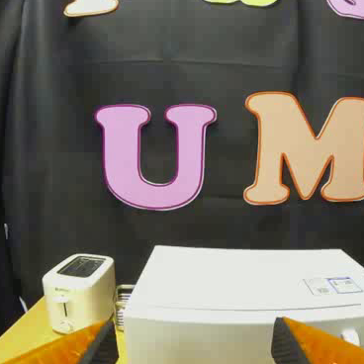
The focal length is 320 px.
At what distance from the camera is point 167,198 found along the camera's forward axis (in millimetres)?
818

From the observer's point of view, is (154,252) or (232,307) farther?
(154,252)

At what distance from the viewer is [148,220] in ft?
2.72

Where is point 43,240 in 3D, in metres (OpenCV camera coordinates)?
(-0.399, 0.190, 0.831)

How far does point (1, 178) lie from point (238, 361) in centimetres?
83.1

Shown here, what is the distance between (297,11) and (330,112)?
342mm

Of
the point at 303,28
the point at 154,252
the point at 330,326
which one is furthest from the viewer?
the point at 303,28

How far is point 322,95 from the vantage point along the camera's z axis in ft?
2.38

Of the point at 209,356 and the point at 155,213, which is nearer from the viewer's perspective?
the point at 209,356

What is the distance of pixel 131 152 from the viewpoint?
0.82 metres

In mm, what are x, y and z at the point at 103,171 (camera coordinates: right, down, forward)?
(-210, -31, 827)

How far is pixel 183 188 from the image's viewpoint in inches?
31.82

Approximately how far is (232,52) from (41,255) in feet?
2.73

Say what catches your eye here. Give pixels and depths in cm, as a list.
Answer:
- white toaster [78,291]: 60.3 cm
- white microwave oven [244,330]: 35.1 cm

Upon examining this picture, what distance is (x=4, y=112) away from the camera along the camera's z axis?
0.82m

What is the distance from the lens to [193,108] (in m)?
0.78

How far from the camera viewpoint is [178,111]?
0.78m

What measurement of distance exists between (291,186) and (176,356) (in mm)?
550
